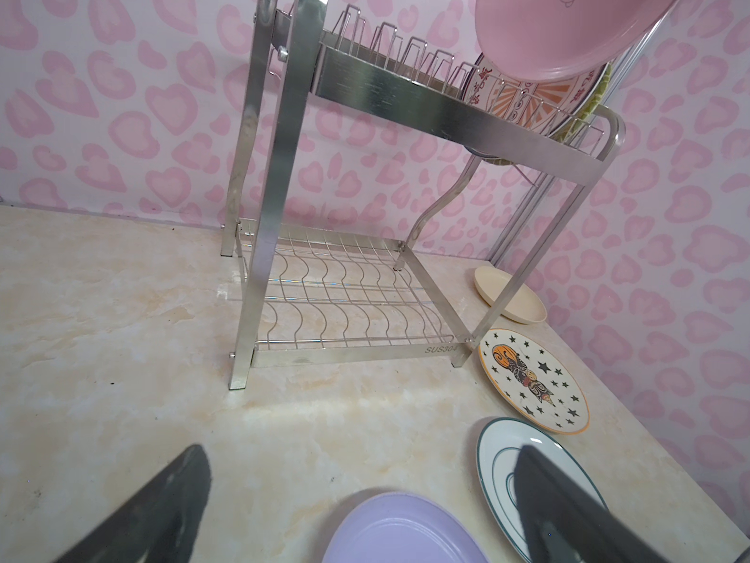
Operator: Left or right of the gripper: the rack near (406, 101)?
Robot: Right!
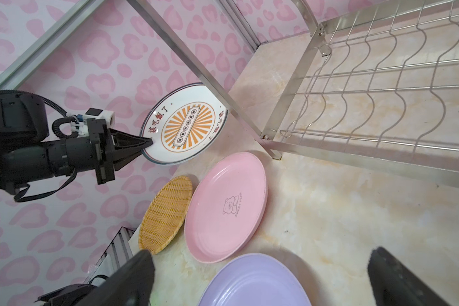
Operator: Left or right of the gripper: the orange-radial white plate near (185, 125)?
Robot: Left!
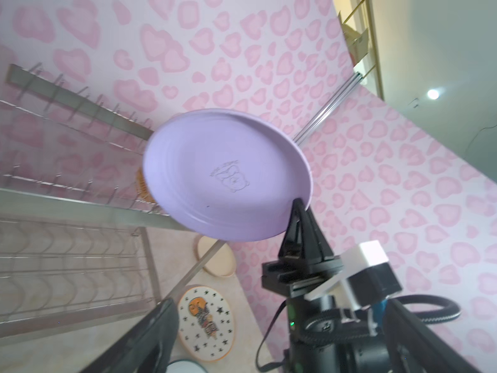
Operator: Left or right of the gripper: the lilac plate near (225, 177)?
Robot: Left!
